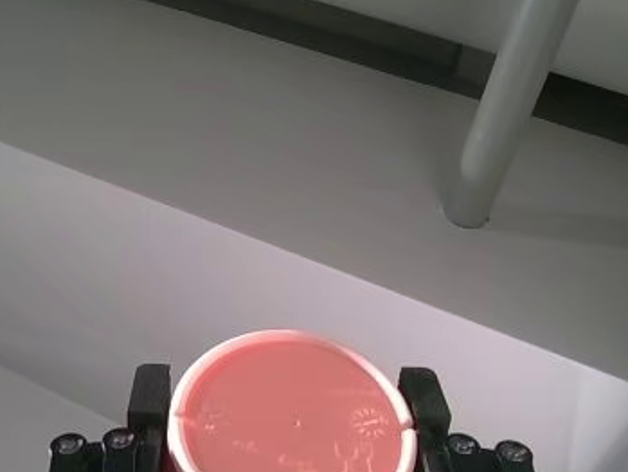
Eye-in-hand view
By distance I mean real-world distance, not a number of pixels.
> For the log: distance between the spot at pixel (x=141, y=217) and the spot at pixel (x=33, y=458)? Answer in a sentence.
In the real scene, the spot at pixel (x=141, y=217) and the spot at pixel (x=33, y=458) are separated by 549 millimeters, point to point.
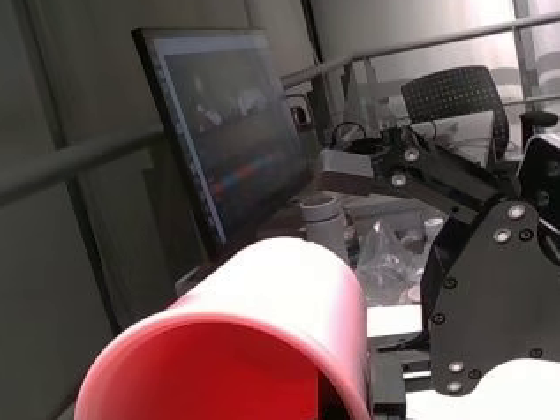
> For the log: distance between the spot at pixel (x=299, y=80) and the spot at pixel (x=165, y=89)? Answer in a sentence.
In the real scene, the spot at pixel (x=299, y=80) and the spot at pixel (x=165, y=89) are separated by 1628 millimeters, point to point.
